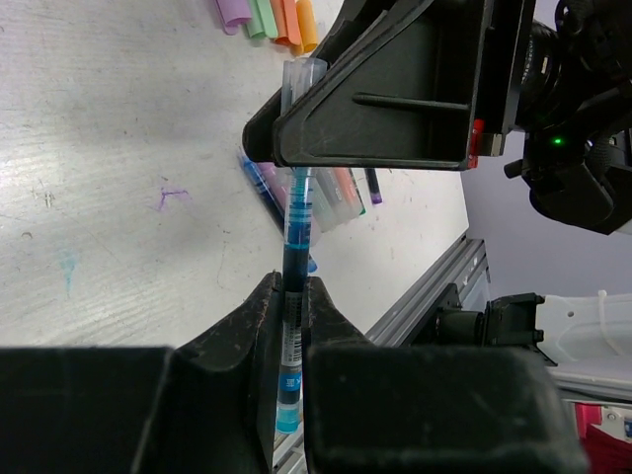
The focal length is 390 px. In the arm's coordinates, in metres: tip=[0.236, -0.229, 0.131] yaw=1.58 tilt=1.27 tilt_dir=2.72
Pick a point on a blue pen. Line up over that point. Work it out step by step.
Blue pen: at (251, 170)
Spot straight below the gripper: (294, 284)
Error right in the image ~ 0.079 m, ignoring height (the point only appears left of the landing spot because of the viewpoint)
Error up in the image ~ 0.091 m
Image right, in the arm's axes = (cos(yaw), sin(yaw)) = (cos(1.58), sin(1.58)) = (-0.009, 1.000)
Image up, in the arm's axes = (-sin(yaw), cos(yaw)) = (-1.000, -0.009)
Move = error right * image right + error up * image up = 0.079 * (-0.009, 1.000) + 0.091 * (-1.000, -0.009) = (-0.092, 0.078) m
Goal = tip + move = (0.236, -0.229) + (-0.092, 0.078) = (0.144, -0.151) m
Length of the move = sqrt((-0.092)**2 + 0.078**2) = 0.121 m
Lined up already (within 0.02 m)? 0.121 >= 0.02, so no
